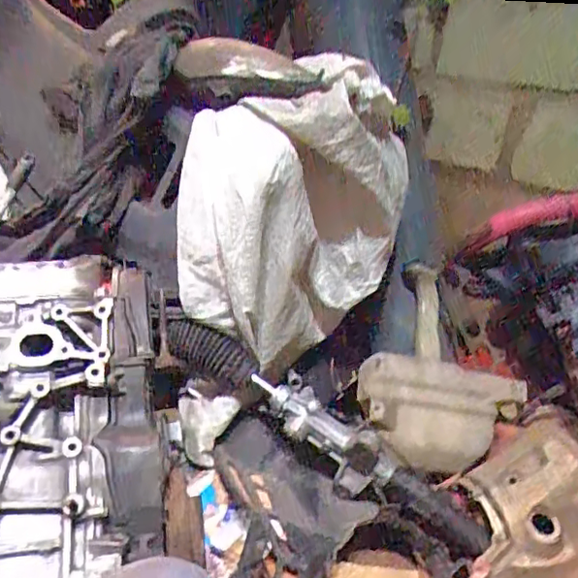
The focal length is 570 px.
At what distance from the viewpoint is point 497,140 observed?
103.7 centimetres

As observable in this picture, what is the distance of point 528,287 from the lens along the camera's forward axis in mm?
1074

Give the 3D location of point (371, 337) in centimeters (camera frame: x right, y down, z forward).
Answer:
(15.8, 9.4, 109.5)

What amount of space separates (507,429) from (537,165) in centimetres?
49.0

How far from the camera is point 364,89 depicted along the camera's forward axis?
0.904m

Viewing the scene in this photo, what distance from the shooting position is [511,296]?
108.6 cm

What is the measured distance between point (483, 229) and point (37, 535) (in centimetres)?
85.6

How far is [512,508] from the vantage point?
86.6cm

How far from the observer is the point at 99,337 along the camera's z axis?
758 mm

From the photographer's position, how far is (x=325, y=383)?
1086 millimetres

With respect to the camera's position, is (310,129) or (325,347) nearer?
(310,129)

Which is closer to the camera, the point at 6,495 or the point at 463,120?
the point at 6,495

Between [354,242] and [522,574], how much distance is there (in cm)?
56.2

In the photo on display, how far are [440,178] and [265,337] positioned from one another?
41.2 centimetres

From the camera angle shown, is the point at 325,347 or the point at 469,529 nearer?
the point at 469,529

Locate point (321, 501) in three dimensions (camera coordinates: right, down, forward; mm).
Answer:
(53, 350, 942)

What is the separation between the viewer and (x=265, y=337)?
0.990 metres

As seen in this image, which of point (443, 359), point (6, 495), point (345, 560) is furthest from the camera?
point (443, 359)

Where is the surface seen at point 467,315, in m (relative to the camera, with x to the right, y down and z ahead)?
(0.348, 0.052, 1.116)

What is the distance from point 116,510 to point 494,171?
0.831m

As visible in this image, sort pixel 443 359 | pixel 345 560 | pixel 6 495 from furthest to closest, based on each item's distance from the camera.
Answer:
pixel 443 359 → pixel 345 560 → pixel 6 495

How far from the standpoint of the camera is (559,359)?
3.521 feet

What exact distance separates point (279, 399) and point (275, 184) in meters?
0.358
